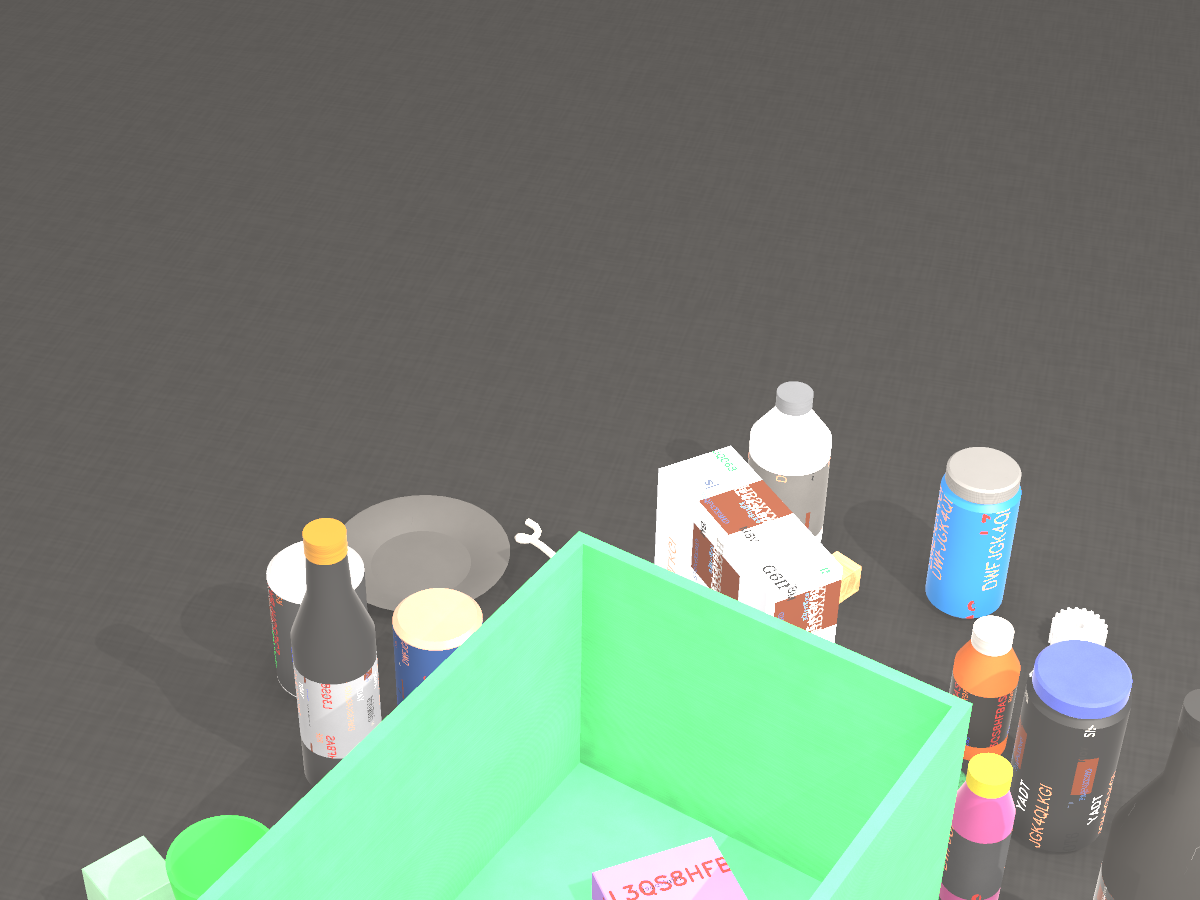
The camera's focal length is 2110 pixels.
The distance between the camera and the point at [821, 368] comes out to 1.99 metres.
The gear near [1078, 627] lies at roughly 1.69 metres from the camera.
distance from the gear near [1078, 627] to the bottle near [794, 454] is roughly 0.27 metres
The point at [354, 49] and the jar near [973, 532] differ in depth, and the closer of them is the jar near [973, 532].
Of the two, the bottle near [794, 454] and the point at [889, 896], the one nearest the camera is the point at [889, 896].
